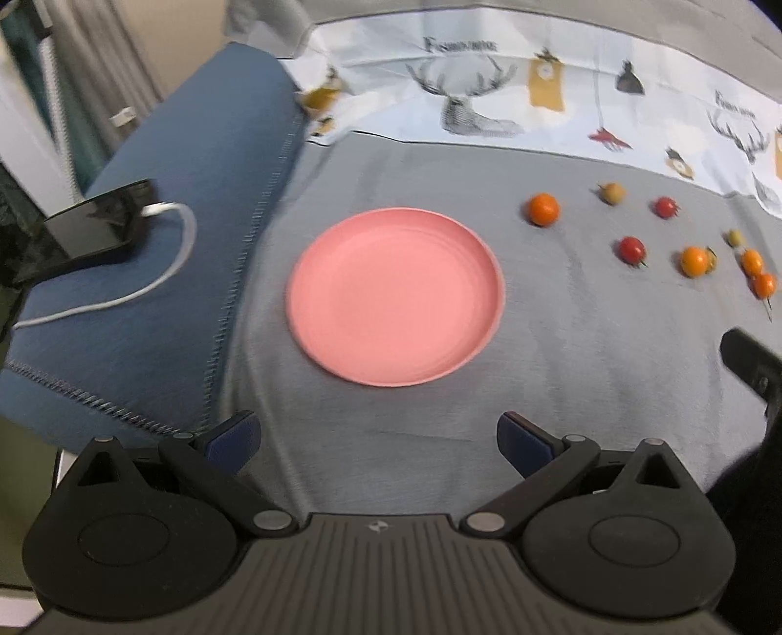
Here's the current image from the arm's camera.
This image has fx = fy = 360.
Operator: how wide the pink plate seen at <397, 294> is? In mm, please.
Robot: 202
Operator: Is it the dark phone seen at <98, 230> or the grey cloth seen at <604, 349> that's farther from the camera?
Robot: grey cloth
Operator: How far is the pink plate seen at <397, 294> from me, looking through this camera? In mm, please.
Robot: 353
